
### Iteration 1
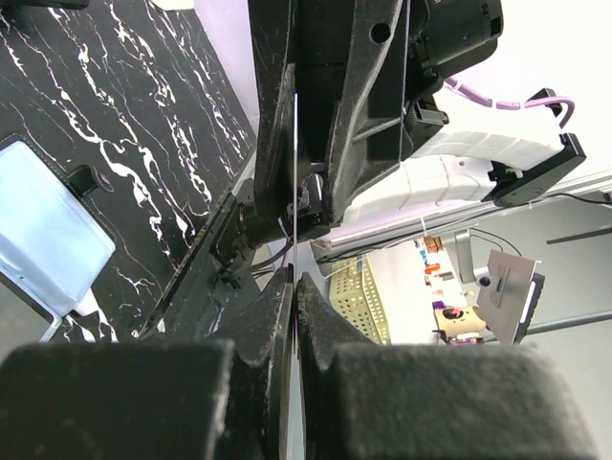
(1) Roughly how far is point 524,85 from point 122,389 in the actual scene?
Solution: 712 mm
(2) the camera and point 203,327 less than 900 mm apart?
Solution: yep
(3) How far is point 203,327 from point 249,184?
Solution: 267 mm

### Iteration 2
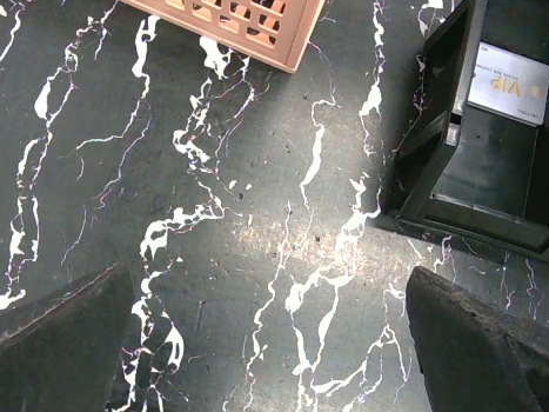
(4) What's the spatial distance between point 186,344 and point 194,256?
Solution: 60 mm

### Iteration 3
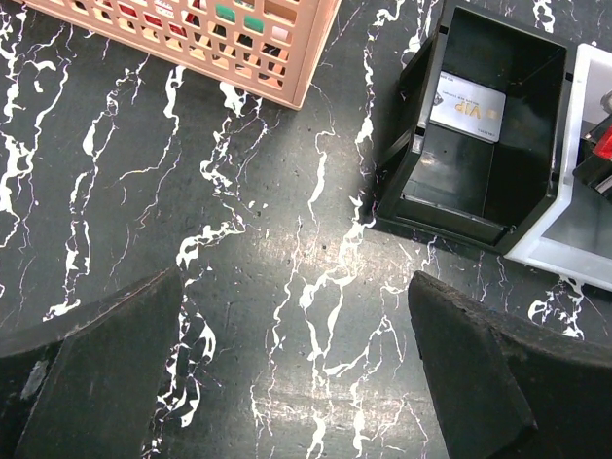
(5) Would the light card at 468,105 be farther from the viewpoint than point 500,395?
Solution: yep

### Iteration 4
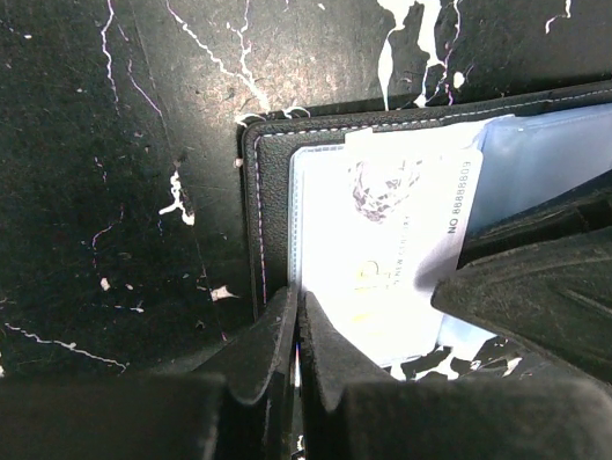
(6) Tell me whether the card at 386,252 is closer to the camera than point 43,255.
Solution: nope

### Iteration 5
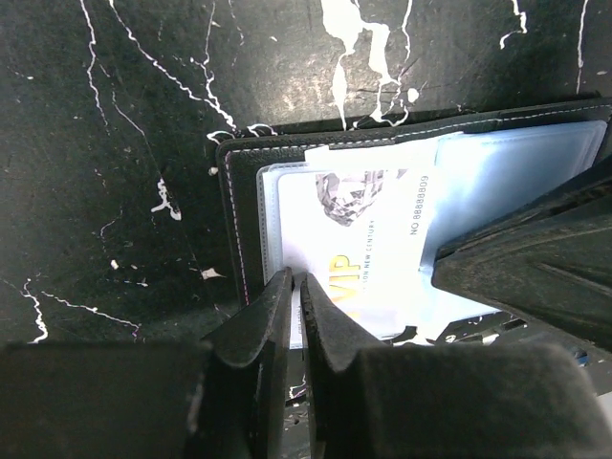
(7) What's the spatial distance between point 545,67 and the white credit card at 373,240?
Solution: 88 mm
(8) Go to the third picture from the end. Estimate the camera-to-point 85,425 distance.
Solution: 81 mm
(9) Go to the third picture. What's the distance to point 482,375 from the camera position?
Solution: 89 mm

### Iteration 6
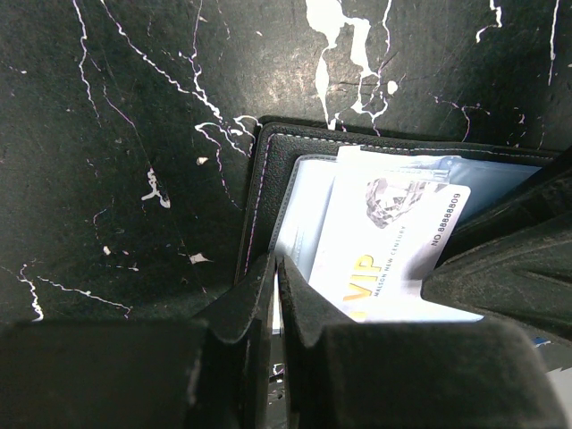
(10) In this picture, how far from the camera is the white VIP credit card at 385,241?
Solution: 148 mm
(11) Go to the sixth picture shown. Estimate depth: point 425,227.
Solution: 146 mm
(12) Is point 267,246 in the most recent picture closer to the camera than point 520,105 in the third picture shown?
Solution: yep
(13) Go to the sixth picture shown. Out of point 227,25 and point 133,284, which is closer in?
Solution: point 227,25
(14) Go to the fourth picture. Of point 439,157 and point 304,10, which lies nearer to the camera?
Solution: point 304,10
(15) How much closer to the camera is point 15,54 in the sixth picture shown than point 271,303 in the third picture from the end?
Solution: 34 mm
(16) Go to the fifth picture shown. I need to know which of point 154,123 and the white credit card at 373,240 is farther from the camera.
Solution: the white credit card at 373,240
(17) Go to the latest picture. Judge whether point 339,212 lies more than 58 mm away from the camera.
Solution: yep
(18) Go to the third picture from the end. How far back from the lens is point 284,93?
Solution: 120 mm
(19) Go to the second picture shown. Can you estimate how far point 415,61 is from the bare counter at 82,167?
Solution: 266 mm
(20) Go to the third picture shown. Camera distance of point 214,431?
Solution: 295 mm
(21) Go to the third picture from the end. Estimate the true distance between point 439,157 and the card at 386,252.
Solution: 34 mm
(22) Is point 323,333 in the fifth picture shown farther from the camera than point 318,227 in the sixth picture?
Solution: nope
